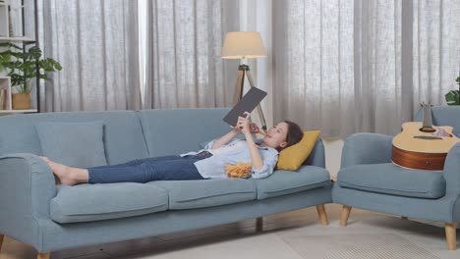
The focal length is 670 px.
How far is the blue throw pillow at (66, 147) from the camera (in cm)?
359.8
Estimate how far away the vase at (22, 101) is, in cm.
481.6
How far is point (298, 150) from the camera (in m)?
3.963
